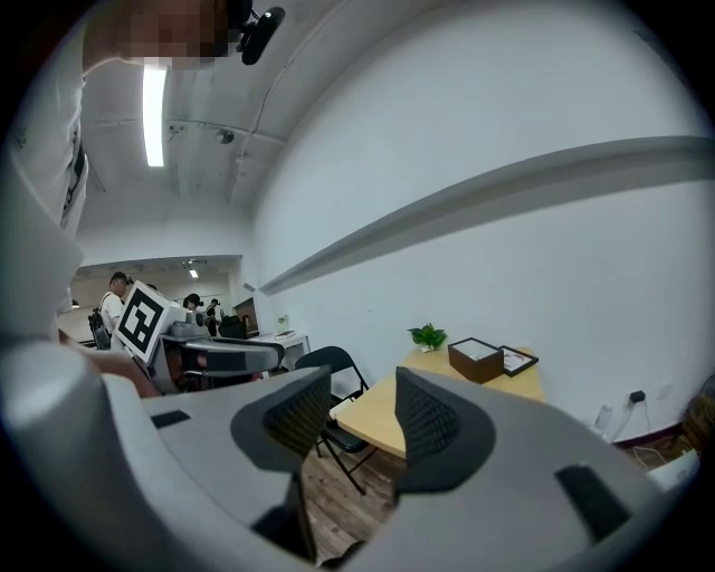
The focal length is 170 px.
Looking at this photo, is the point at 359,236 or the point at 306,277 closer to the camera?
the point at 359,236

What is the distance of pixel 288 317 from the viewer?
7.199 feet

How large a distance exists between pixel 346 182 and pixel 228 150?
2.196m

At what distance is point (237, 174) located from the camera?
6.238ft

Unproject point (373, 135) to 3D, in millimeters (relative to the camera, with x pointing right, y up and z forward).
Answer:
(85, 900, 818)

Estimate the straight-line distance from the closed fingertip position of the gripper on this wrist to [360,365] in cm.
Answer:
134.7

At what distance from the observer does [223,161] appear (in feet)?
5.759

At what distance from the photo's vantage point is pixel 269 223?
2019 mm

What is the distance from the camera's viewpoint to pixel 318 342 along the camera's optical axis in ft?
5.603

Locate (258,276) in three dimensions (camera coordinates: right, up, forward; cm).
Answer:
(-167.4, 14.5, 255.9)

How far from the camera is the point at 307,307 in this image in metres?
1.795

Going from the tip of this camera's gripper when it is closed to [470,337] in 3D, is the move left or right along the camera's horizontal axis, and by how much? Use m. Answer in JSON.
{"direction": "right", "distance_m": 0.507}

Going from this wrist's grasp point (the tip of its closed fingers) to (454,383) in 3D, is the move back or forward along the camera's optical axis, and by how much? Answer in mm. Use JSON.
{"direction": "back", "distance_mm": 31}

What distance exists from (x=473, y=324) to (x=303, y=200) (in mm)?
1571

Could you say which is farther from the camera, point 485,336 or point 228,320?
point 228,320

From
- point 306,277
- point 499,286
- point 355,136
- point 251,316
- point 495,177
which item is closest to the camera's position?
point 495,177

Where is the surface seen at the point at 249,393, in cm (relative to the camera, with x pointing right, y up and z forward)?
(-5.1, -5.1, 6.3)

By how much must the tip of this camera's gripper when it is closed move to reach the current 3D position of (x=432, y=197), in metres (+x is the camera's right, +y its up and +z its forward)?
(0.339, 0.452, 0.572)

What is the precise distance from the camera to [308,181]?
130.9 centimetres

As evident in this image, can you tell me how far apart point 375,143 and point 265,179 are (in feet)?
7.161

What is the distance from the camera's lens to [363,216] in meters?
0.929

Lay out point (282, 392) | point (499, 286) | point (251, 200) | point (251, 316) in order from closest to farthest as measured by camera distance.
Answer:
point (282, 392)
point (499, 286)
point (251, 200)
point (251, 316)

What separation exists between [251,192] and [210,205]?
2.647ft

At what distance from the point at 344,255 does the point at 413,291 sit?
0.619 metres

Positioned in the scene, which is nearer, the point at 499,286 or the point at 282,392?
the point at 282,392

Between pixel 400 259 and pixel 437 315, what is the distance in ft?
1.249

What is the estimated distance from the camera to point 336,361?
1142 millimetres
